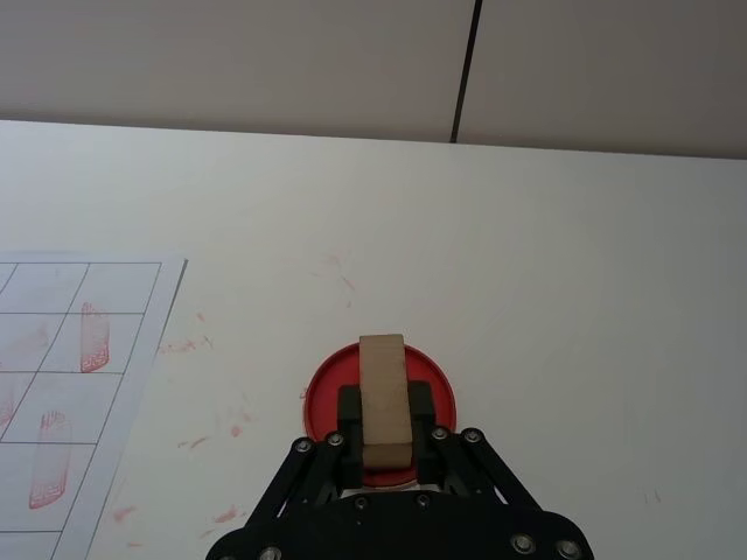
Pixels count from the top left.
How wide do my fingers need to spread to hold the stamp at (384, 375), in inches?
0.7

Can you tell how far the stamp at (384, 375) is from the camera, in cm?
16.9

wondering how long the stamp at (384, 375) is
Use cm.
4.8

